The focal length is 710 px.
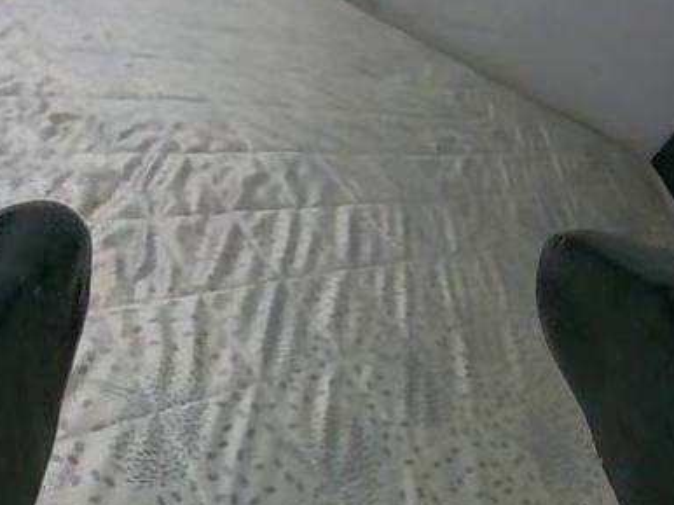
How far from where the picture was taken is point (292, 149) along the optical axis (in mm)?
871

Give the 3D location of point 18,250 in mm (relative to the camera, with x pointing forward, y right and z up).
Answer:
(79, -37, 0)

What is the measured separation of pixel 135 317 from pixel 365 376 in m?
0.214

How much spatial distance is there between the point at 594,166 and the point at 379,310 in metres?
0.831

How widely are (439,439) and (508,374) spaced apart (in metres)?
0.157

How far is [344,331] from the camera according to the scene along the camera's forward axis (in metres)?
0.674

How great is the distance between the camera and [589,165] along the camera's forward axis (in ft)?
4.529

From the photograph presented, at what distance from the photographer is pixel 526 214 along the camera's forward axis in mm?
1078

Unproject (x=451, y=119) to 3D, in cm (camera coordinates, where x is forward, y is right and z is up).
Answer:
(121.4, 19.3, 22.7)

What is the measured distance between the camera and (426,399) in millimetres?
666

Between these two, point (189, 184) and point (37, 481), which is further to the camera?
point (189, 184)

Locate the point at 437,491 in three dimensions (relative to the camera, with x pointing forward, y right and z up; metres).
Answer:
(0.592, 0.079, -0.191)

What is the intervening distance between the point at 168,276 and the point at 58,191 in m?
0.128

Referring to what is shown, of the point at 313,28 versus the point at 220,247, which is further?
the point at 313,28

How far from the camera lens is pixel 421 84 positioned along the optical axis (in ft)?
4.150

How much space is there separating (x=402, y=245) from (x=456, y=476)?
0.298m

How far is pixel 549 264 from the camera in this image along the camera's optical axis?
0.102m

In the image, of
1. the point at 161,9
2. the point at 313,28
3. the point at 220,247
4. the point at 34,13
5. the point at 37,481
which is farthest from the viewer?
the point at 313,28

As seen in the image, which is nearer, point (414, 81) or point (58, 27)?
point (58, 27)

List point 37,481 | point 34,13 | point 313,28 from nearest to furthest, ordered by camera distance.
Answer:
point 37,481
point 34,13
point 313,28

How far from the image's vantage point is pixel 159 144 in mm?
744

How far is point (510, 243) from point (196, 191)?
0.466 metres

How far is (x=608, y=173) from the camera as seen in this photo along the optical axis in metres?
1.396
